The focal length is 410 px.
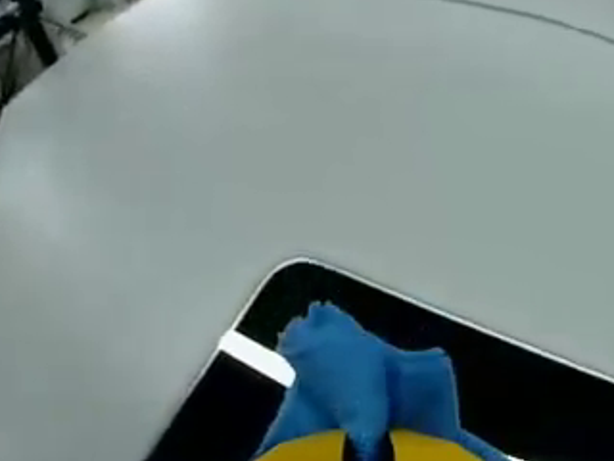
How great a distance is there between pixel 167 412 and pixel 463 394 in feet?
0.376

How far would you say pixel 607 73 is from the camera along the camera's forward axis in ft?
0.756

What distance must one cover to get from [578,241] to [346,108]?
153 mm

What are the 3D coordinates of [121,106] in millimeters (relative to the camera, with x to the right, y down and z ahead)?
(-160, -107, 311)

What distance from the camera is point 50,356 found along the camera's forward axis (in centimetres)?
17.3

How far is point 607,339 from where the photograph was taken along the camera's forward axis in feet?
0.411

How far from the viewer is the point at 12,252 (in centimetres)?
23.1

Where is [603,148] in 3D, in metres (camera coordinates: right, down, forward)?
(0.169, -0.051, 0.185)

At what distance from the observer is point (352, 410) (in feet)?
0.346

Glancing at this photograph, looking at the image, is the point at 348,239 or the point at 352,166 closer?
the point at 348,239

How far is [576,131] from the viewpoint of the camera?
19.7cm

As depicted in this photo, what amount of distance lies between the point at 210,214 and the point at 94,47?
42.0 centimetres

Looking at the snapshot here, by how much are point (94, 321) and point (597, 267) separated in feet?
0.787

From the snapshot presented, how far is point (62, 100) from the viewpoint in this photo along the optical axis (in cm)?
36.4

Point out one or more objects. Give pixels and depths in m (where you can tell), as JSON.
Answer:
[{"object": "dark rectangular mirror", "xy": [553, 408]}, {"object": "blue cleaning cloth", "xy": [365, 371], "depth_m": 0.114}, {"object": "white table", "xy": [480, 129], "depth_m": 0.210}]

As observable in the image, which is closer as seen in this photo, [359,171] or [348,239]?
[348,239]

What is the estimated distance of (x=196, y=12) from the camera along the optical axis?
0.428 metres

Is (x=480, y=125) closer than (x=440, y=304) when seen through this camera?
No
